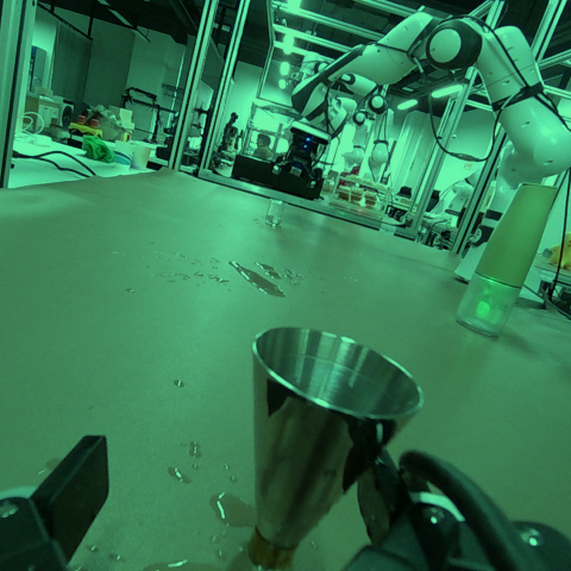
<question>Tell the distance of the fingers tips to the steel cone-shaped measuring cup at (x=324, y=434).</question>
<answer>5.5 cm</answer>
